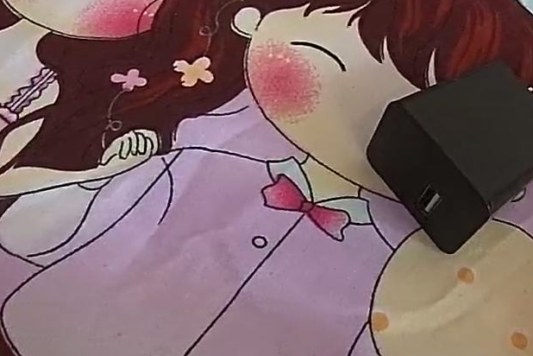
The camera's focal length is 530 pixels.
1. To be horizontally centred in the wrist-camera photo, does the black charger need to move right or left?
Left
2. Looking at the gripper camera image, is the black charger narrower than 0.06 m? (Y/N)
Y
